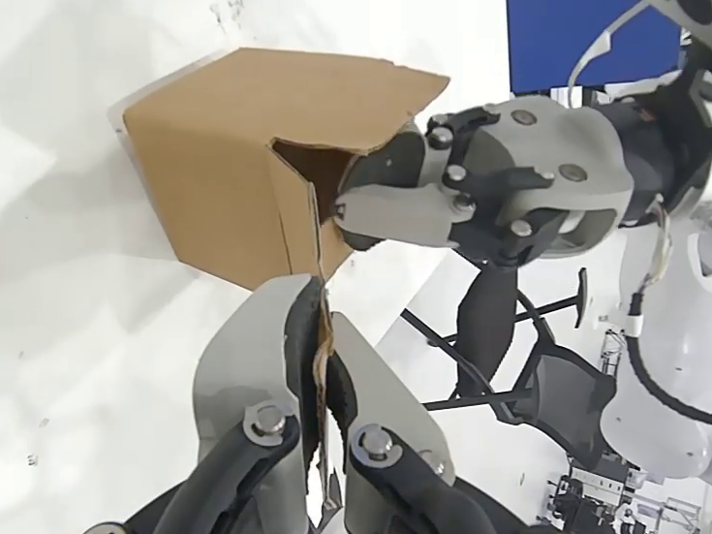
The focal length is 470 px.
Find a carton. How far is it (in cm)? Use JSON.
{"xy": [213, 184], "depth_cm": 18.7}
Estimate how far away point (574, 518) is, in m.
4.86
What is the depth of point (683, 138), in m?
0.19
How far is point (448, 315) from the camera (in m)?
2.27
